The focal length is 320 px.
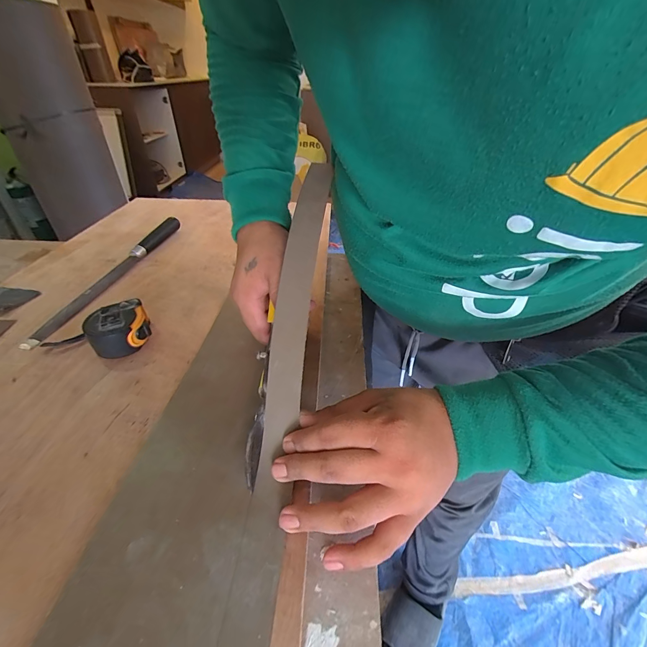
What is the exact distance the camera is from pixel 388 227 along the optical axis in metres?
0.27

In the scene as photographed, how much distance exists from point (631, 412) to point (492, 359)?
0.20 meters

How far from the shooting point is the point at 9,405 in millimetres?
299

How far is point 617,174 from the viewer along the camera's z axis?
13.7 cm

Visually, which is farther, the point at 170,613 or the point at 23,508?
the point at 23,508

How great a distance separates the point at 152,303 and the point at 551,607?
1.13 m

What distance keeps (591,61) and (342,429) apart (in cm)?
21.0

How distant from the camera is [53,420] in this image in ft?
0.94

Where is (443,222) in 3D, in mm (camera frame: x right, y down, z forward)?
(79, -67, 211)

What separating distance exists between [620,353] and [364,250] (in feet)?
0.68

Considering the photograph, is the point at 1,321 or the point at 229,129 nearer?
the point at 229,129

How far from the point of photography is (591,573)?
851mm

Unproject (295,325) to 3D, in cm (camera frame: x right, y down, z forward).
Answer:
(-2.3, 0.2, 26.1)

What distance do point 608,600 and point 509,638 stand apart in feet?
0.95

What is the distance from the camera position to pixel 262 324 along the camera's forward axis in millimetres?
324

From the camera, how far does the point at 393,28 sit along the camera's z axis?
0.16 metres

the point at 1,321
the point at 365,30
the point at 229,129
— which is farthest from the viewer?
the point at 1,321

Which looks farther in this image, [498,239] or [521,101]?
[498,239]

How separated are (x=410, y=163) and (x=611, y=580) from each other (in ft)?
3.99

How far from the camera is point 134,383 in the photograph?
0.32 m

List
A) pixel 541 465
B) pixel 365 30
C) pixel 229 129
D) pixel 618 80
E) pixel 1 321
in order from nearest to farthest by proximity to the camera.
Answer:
pixel 618 80 → pixel 365 30 → pixel 541 465 → pixel 229 129 → pixel 1 321

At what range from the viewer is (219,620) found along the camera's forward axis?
184mm

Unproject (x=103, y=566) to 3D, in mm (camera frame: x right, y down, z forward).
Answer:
(-135, 150, 199)
